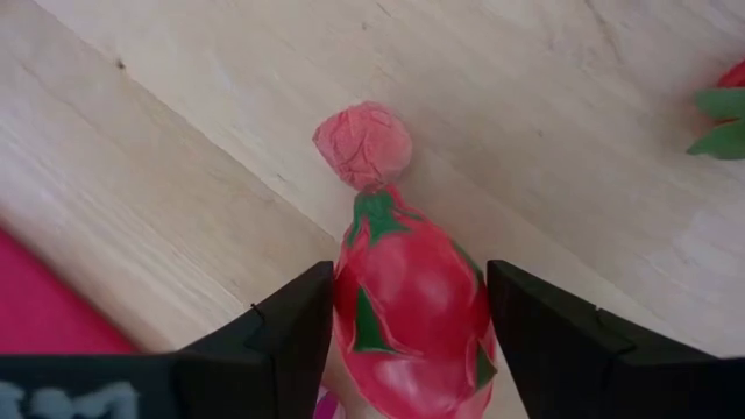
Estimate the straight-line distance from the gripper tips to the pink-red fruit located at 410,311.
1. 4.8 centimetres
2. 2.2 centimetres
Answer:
2
